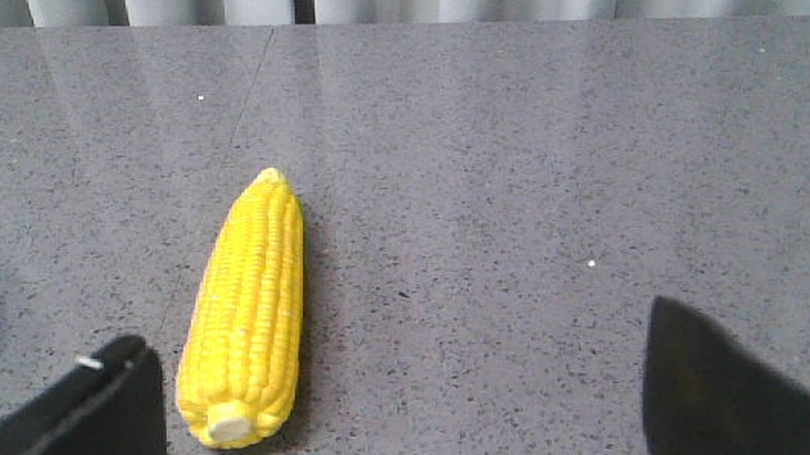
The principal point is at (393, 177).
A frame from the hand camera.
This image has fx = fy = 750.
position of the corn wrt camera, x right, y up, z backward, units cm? (-6.2, -7.7, -30.1)
